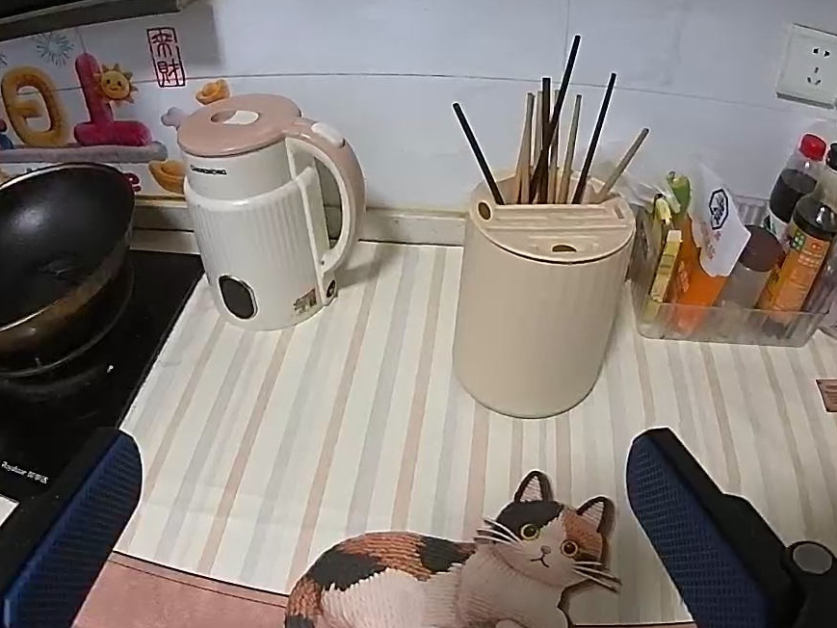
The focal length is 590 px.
At what distance from the camera does the pink-and-white kettle at (270, 222) appear? (Unit: cm) Leave out the unit. 59.3
From the camera, how far is the wok at (19, 251)? (Unit: cm) Leave out the unit. 69.0
Which has more distance from the camera: the cream ribbed utensil holder at (537, 309) or the striped counter mat at (337, 396)? striped counter mat
Give me a length estimate for the pink-and-white kettle at (270, 222). (Unit: cm) Leave out the unit. 26.2
